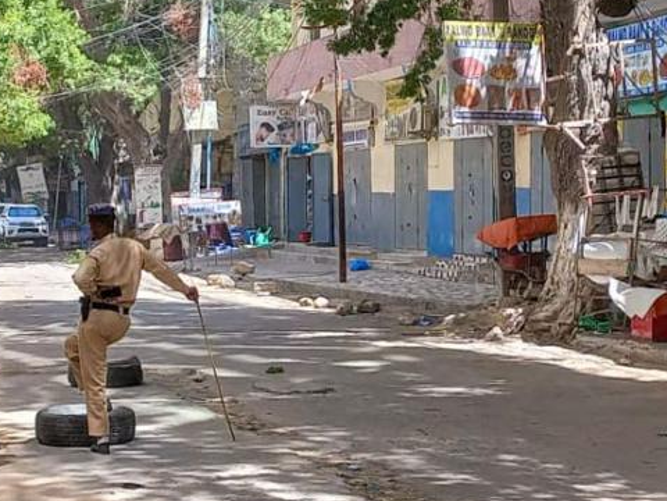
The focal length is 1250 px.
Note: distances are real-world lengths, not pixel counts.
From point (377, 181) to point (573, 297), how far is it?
16.6 metres

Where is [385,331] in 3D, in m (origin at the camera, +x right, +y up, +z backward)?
(0.73, -1.14, -17.56)

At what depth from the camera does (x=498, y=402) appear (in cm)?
1101

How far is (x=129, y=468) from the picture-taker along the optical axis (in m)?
8.16

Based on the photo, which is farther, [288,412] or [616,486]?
[288,412]

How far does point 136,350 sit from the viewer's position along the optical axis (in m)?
15.2

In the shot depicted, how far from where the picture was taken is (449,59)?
606 inches

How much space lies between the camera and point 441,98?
27.7 metres

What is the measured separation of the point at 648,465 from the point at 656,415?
206 centimetres

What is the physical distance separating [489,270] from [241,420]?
568 inches

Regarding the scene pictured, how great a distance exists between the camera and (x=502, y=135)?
62.9ft

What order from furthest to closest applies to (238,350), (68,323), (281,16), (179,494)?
1. (281,16)
2. (68,323)
3. (238,350)
4. (179,494)

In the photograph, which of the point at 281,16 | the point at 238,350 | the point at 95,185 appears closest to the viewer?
the point at 238,350

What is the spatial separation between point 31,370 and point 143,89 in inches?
1052

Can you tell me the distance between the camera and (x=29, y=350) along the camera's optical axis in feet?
50.2

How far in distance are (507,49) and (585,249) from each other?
106 inches

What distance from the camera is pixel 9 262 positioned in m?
39.8

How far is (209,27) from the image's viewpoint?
114 ft

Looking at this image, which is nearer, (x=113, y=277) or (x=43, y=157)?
(x=113, y=277)

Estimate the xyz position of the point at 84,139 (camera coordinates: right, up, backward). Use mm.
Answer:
(-9955, 4411, -49419)

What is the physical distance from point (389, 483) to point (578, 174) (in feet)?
29.6

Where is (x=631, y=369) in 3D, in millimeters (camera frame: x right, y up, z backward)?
(3160, -1261, -13324)

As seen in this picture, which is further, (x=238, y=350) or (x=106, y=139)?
(x=106, y=139)
